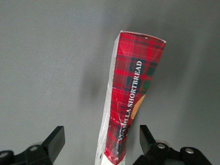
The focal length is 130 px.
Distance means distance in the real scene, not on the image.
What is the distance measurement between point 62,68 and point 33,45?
5.4 centimetres

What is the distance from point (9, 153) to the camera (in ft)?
0.319

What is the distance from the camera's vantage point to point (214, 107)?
24.0 centimetres

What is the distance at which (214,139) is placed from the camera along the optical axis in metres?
0.254

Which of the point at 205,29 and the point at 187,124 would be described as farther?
the point at 187,124

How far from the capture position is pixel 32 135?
23.0cm

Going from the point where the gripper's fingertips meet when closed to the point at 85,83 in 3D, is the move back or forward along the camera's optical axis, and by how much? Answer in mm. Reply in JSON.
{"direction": "forward", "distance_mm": 54}

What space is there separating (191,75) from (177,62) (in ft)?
0.113

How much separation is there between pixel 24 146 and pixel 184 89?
0.298 meters

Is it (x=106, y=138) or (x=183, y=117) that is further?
(x=183, y=117)

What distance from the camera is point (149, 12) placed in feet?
0.658

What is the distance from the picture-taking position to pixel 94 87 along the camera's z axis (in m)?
0.219

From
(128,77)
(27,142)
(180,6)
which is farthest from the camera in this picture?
(27,142)

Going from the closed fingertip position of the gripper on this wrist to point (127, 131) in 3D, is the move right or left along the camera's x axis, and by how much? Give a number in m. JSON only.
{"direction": "right", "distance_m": 0.028}

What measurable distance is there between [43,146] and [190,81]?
23.2cm

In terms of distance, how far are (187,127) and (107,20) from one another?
0.765 feet

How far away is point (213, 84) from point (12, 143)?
0.366 m

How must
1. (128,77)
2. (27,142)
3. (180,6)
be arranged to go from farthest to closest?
(27,142)
(180,6)
(128,77)

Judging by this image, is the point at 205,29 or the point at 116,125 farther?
the point at 205,29

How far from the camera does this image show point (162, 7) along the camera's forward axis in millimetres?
200

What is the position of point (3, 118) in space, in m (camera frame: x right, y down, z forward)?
(-0.180, 0.057, 0.221)

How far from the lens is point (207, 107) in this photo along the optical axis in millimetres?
239

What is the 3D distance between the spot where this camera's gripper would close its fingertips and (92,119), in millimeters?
71

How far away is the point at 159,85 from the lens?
0.225m

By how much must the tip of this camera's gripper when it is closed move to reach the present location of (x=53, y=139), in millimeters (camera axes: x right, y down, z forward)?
(-40, -2, -44)

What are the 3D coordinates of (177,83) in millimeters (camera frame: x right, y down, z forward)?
(112, -1, 227)

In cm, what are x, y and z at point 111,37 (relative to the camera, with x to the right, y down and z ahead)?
(0.0, -7.1, 20.5)
